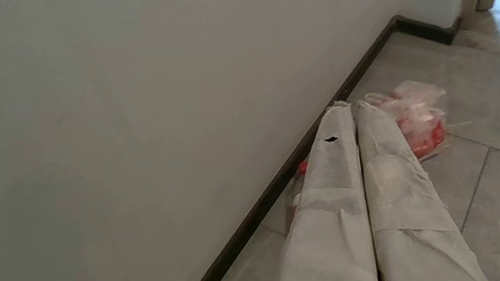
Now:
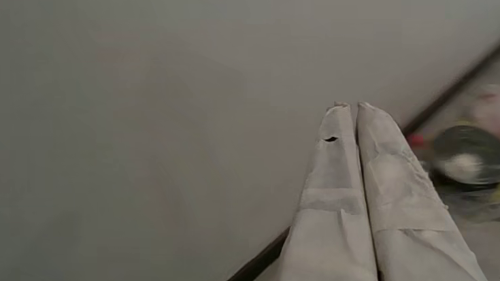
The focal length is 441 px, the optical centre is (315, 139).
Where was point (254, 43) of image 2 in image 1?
[76, 128]
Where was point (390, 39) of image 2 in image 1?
[251, 74]
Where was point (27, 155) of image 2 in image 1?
out of view
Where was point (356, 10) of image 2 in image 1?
[202, 57]
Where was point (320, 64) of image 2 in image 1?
[173, 126]
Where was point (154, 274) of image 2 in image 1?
out of view
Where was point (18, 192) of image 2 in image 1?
out of view
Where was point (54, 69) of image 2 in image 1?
out of view
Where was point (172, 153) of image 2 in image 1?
out of view
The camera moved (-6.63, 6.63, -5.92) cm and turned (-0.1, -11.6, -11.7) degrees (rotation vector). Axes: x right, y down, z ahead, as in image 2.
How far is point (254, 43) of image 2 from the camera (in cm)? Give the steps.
Same point in image 1: (76, 128)
Lens distortion: small
With the camera's turn undone = (76, 128) rotated by (0.1, 11.6, 11.7) degrees = (187, 92)
Shift in x = 187 − 254 = -67 px
Pixels from centre = 187 − 315 = -128 px
Depth = (focal length × move right − pixels from centre × move ahead) / shift = (441 × (-6.63) − (-128) × (-5.92)) / (-67) = (-2923.83 − 757.76) / (-67) = -3681.59 / (-67) = 54.9 cm
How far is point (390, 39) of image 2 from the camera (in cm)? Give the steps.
Same point in image 1: (251, 74)
Lens distortion: small
With the camera's turn undone = (251, 74) rotated by (0.1, 11.6, 11.7) degrees = (355, 71)
Shift in x = 355 − 390 = -35 px
Pixels from centre = 355 − 315 = 40 px
Depth = (focal length × move right − pixels from centre × move ahead) / shift = (441 × (-6.63) − 40 × (-5.92)) / (-35) = (-2923.83 − (-236.8)) / (-35) = -2687.03 / (-35) = 76.8 cm
